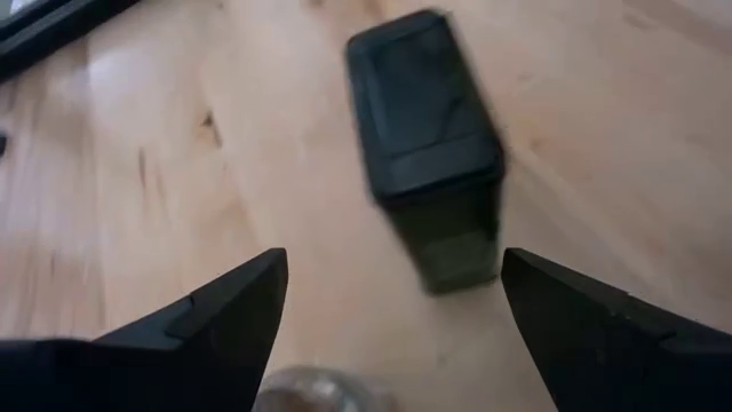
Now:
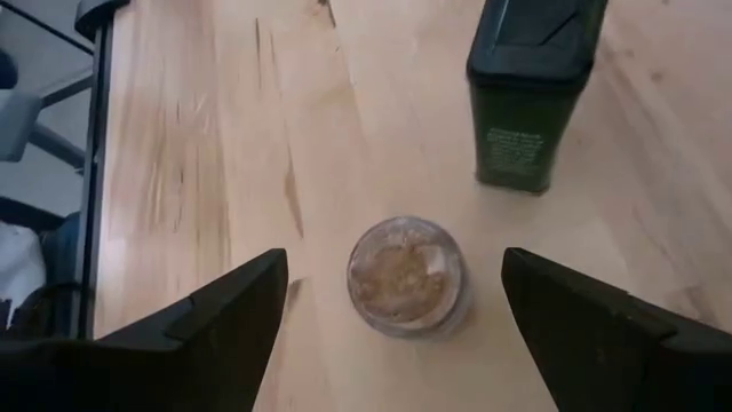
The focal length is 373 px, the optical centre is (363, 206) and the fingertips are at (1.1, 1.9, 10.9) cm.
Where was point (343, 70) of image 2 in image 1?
[233, 188]
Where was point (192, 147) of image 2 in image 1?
[68, 306]
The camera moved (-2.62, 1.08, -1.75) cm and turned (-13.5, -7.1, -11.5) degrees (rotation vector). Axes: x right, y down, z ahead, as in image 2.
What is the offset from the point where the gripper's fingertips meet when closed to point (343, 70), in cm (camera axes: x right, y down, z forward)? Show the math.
Same point in image 1: (233, 188)
Lens distortion: small
Corrected for the turn = (233, 188) rotated by (13.5, 7.1, 11.5) degrees = (293, 78)
Parallax in x = 293 - 343 = -50 px
Pixels from centre = 293 - 363 = -70 px
Depth = (focal length × move right - pixels from centre × move ahead) / parallax = (373 × (-2.62) - (-70) × (-1.75)) / (-50) = (-977.26 - 122.5) / (-50) = -1099.76 / (-50) = 22.0 cm
Right of the camera = (x - centre x) × depth / focal length = (343 - 363) × 22.0 / 373 = -1.2 cm
Down from the camera = (y - centre y) × depth / focal length = (70 - 206) × 22.0 / 373 = -8.0 cm
Offset = (right, down, depth) - fingertips = (-1.2, -8.0, 22.0) - (1.1, 1.9, 10.9) = (-2.3, -9.9, 11.1) cm
Is that point where the fingertips would close? no
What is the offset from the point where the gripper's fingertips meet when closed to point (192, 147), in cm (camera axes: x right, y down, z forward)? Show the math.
Same point in image 1: (68, 306)
Lens distortion: small
Corrected for the turn = (68, 306) rotated by (13.5, 7.1, 11.5) degrees = (136, 162)
Parallax in x = 136 - 192 = -56 px
Pixels from centre = 136 - 363 = -227 px
Depth = (focal length × move right - pixels from centre × move ahead) / parallax = (373 × (-2.62) - (-227) × (-1.75)) / (-56) = (-977.26 - 397.25) / (-56) = -1374.51 / (-56) = 24.5 cm
Right of the camera = (x - centre x) × depth / focal length = (192 - 363) × 24.5 / 373 = -11.2 cm
Down from the camera = (y - centre y) × depth / focal length = (147 - 206) × 24.5 / 373 = -3.9 cm
Offset = (right, down, depth) - fingertips = (-11.2, -3.9, 24.5) - (1.1, 1.9, 10.9) = (-12.3, -5.8, 13.6) cm
Is that point where the fingertips would close? no
